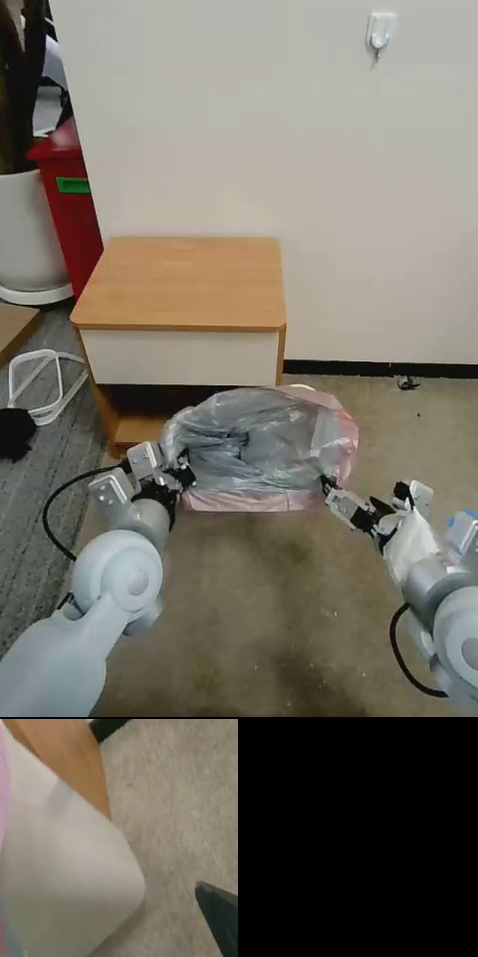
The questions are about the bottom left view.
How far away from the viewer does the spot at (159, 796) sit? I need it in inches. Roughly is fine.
It's roughly 23 in from the lens.
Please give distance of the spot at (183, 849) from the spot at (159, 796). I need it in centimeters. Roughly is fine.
The distance is about 11 cm.
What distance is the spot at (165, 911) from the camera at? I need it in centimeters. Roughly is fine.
The depth is 47 cm.
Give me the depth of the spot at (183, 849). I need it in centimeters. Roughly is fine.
About 50 cm from the camera.
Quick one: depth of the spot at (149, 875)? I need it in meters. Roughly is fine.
I'd say 0.51 m.
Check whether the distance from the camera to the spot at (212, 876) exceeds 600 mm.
no
